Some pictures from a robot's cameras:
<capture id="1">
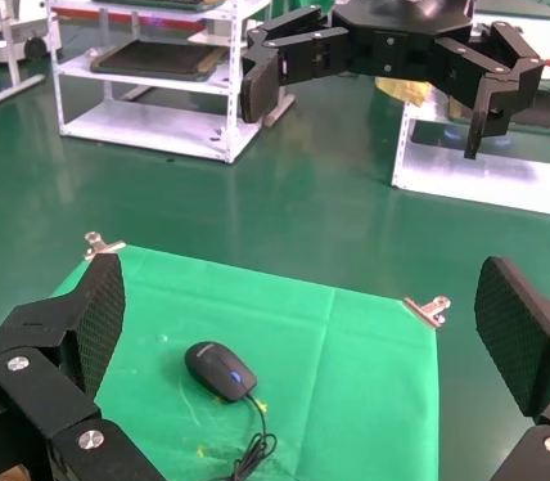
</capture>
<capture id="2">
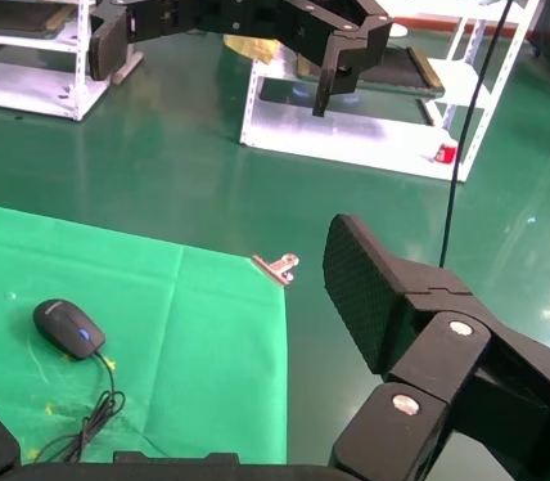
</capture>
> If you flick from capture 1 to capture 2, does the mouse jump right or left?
left
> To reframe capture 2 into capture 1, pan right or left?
left
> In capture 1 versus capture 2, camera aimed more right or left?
left
